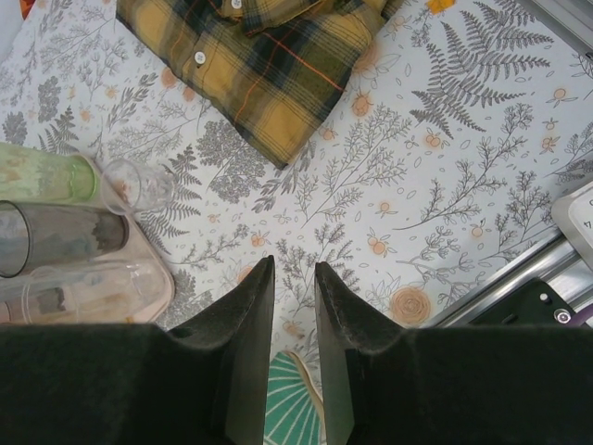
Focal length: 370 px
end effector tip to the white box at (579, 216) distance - 0.255 m.
